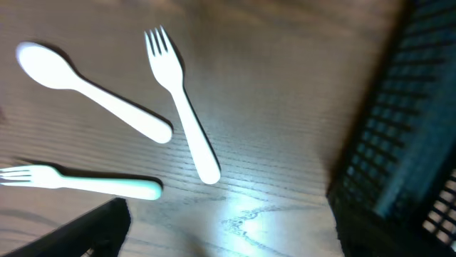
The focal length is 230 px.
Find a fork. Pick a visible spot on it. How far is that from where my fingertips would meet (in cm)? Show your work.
Where the fingertips would meet: at (227, 210), depth ~ 9.5 cm
Fork: at (165, 64), depth ~ 21.8 cm
Ahead = object depth - fingertip depth = 21.8 - 9.5 = 12.3 cm
Right of the fingertips ~ -6.0 cm
Down from the fingertips ~ -9.4 cm
Total distance = sqrt(ahead**2 + right**2 + down**2) = sqrt(12.3**2 + (-6.0)**2 + (-9.4)**2) = 16.6 cm
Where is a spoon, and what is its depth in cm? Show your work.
Location: (45, 65)
Edge pixels: (16, 48), (164, 142)
Apparent span = sqrt((164 - 16)**2 + (142 - 48)**2) = 175 px
Physical span ~ 16.1 cm
Distance = focal length * physical span / apparent span = 230 * 16.1 / 175 = 21.2 cm
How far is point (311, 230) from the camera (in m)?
0.270
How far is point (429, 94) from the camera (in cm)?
16.6
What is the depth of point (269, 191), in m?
0.256
